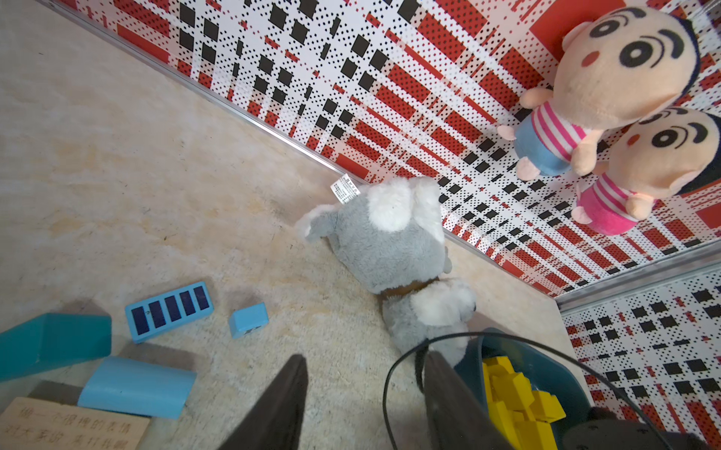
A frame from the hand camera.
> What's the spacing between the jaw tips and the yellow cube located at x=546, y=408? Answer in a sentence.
Measured at the fingertips, my distance to the yellow cube located at x=546, y=408 is 0.394 m.
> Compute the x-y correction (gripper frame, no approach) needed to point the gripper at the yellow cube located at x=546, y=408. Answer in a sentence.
The sideways and vertical offset from the gripper's axis to the yellow cube located at x=546, y=408 is 0.246 m right and 0.276 m down.
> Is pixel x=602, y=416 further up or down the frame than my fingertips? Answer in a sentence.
Pixel x=602, y=416 is further down in the frame.
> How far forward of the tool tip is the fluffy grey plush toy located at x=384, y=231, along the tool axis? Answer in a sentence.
Along the tool axis, the fluffy grey plush toy located at x=384, y=231 sits beyond the tool tip by 0.194 m.
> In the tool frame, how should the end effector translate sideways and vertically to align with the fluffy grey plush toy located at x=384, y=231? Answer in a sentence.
In the tool frame, pointing the fingers straight at the fluffy grey plush toy located at x=384, y=231 calls for a shift of 0.023 m right and 0.053 m down.
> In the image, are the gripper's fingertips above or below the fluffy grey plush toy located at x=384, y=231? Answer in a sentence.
In the image, the gripper's fingertips are below the fluffy grey plush toy located at x=384, y=231.
